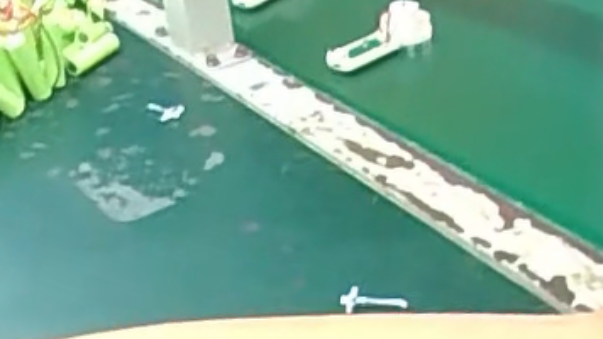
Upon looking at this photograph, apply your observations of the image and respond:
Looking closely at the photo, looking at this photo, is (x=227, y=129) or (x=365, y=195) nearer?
(x=365, y=195)

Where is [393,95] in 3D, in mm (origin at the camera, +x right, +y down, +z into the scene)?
(71, -57, 728)

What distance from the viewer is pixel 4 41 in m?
0.652

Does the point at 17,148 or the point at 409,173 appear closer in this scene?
the point at 409,173

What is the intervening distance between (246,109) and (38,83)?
0.524 feet

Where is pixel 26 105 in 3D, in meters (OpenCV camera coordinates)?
(-0.193, -0.045, 0.673)

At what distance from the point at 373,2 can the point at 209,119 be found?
27.7cm

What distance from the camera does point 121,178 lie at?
1.873ft

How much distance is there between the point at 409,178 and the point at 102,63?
0.952 ft

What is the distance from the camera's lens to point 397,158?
1.867ft

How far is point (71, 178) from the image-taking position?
0.578 metres

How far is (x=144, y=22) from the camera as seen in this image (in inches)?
32.70

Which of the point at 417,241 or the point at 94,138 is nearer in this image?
the point at 417,241

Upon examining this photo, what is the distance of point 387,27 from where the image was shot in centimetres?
73.0

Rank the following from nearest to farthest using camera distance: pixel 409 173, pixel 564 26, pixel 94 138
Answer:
pixel 409 173 < pixel 94 138 < pixel 564 26

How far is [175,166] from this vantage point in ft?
1.853

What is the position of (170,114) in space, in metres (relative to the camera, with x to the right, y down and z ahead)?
(-0.088, -0.037, 0.637)

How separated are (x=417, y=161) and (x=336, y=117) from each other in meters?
0.078

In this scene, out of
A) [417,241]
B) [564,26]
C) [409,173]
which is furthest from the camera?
[564,26]

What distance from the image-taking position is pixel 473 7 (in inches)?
31.46

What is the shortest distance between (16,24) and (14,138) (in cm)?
8.2

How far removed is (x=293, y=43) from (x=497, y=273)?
16.71 inches

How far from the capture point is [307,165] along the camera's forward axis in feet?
1.853
